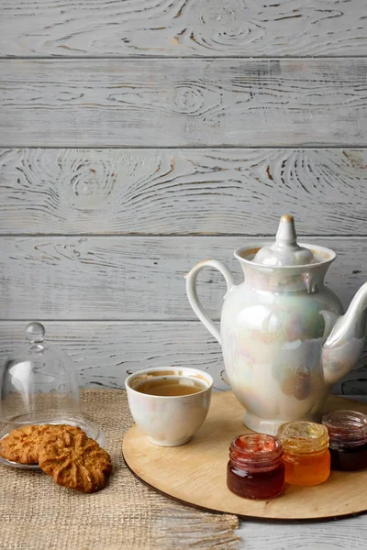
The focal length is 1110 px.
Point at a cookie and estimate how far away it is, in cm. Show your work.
Location: (76, 462)
Edges: (39, 448), (108, 475)
Span in the image = √((108 − 39)² + (475 − 448)²) = 74 px
Physical span ≈ 7.3 cm
Depth = focal length × physical span / span in the image = 1110 × 7.3 / 74 = 109.5 cm
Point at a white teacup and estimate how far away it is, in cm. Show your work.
Location: (171, 407)
Edges: (128, 404), (208, 407)
Span in the image = √((208 − 128)² + (407 − 404)²) = 80 px
Physical span ≈ 8.2 cm
Depth = focal length × physical span / span in the image = 1110 × 8.2 / 80 = 113.8 cm
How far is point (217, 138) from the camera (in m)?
1.272
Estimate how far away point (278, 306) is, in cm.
113.7
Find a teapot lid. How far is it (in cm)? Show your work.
Location: (284, 247)
Edges: (264, 265), (296, 236)
Span in the image = √((296 − 264)² + (265 − 236)²) = 43 px
Physical span ≈ 4.5 cm
Depth = focal length × physical span / span in the image = 1110 × 4.5 / 43 = 116.2 cm
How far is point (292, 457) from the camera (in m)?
1.087
